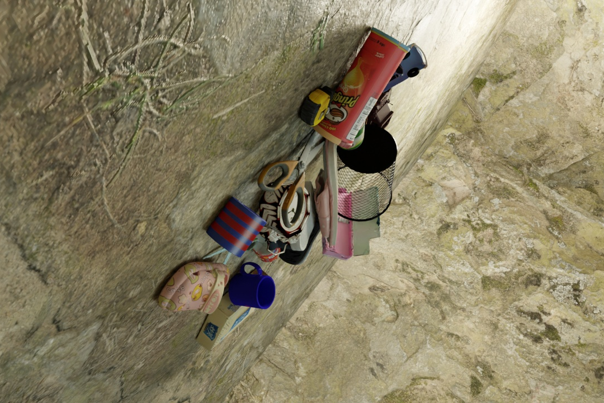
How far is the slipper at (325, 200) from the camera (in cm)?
119.7
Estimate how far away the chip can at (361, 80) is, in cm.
97.5
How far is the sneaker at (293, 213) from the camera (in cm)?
117.8
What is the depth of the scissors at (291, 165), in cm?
100.0
